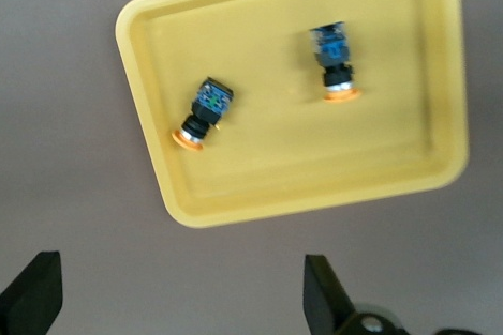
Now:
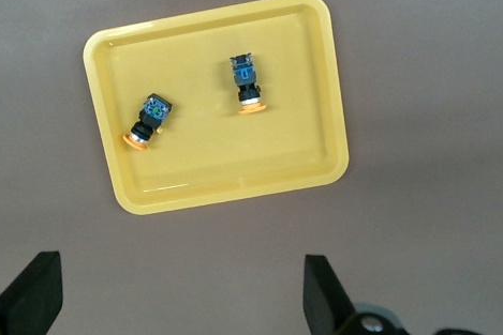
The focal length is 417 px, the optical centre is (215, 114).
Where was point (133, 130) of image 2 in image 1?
[184, 126]
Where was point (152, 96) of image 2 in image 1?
[208, 83]
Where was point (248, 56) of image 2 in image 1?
[338, 26]
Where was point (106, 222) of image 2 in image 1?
[154, 233]
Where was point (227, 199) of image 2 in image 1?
[306, 208]
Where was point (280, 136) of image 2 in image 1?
[374, 127]
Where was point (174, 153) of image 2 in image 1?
[236, 151]
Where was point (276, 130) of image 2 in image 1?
[369, 119]
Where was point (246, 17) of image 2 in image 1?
out of view
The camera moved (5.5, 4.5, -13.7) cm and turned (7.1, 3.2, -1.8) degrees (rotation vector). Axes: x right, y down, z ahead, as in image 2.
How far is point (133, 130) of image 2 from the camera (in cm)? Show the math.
Match in image 1: (184, 126)
Lens distortion: small
Without the rotation = (184, 126) rotated by (-7.1, -3.2, 1.8) degrees = (159, 177)
Shift in y = 177 - 130 = 47 px
Pixels from centre = 177 - 114 = 63 px
Depth = (focal length * move down - pixels from centre * move ahead) / shift = (417 * 4.5 - 63 * (-13.7)) / 47 = (1876.5 - (-863.1)) / 47 = 2739.6 / 47 = 58.3 cm
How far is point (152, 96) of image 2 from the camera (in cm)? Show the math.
Match in image 1: (208, 83)
Lens distortion: small
Without the rotation = (208, 83) rotated by (-7.1, -3.2, 1.8) degrees = (185, 134)
Shift in y = 134 - 96 = 38 px
Pixels from centre = 134 - 114 = 20 px
Depth = (focal length * move down - pixels from centre * move ahead) / shift = (417 * 4.5 - 20 * (-13.7)) / 38 = (1876.5 - (-274)) / 38 = 2150.5 / 38 = 56.6 cm
